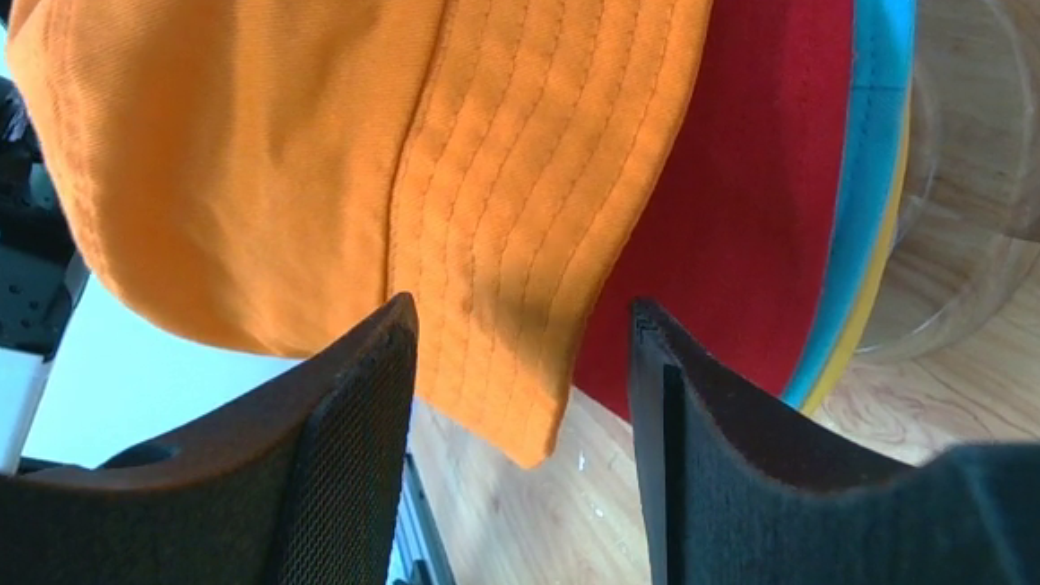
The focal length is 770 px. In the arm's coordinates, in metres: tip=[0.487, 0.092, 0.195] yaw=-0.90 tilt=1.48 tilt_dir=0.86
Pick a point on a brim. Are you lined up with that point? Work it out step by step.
Brim: pixel (723, 257)
Spot straight below the gripper: (544, 316)
Error right in the image ≈ 0.006 m
Error up in the image ≈ 0.018 m
Image right, in the arm's axes = (cos(yaw), sin(yaw)) = (cos(-0.90), sin(-0.90)) = (0.622, -0.783)
Image up, in the arm's axes = (-sin(yaw), cos(yaw)) = (0.783, 0.622)
Move = error right × image right + error up × image up = 0.006 × (0.622, -0.783) + 0.018 × (0.783, 0.622) = (0.018, 0.006) m
Goal = tip + move = (0.487, 0.092) + (0.018, 0.006) = (0.505, 0.098) m
Length of the move = √(0.018² + 0.006²) = 0.019 m
Lined up (within 0.02 m)? 0.019 < 0.02, so yes
